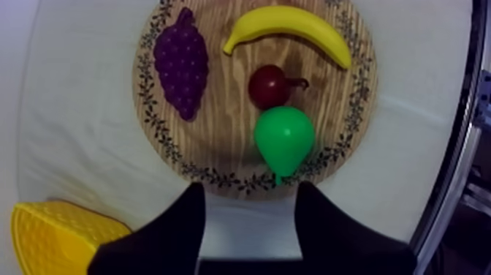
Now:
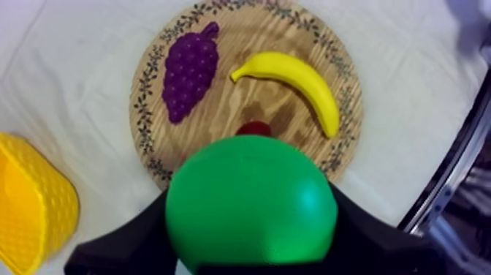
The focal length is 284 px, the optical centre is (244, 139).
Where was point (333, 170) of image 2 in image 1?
[365, 99]
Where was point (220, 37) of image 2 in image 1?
[198, 20]
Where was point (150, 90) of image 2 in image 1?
[153, 99]
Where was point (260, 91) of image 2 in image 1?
[259, 53]
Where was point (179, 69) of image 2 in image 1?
[170, 67]
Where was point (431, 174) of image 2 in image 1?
[462, 67]
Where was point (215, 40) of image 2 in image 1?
[195, 24]
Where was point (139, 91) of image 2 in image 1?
[144, 105]
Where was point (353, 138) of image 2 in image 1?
[370, 60]
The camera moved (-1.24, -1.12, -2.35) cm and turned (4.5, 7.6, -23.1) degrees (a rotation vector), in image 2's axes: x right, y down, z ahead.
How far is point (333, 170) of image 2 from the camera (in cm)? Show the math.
In image 1: (365, 99)
Lens distortion: too large to triangulate
Depth ~ 37.6 cm
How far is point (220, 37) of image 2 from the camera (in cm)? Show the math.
In image 1: (198, 20)
Lens distortion: too large to triangulate
Depth ~ 39.2 cm
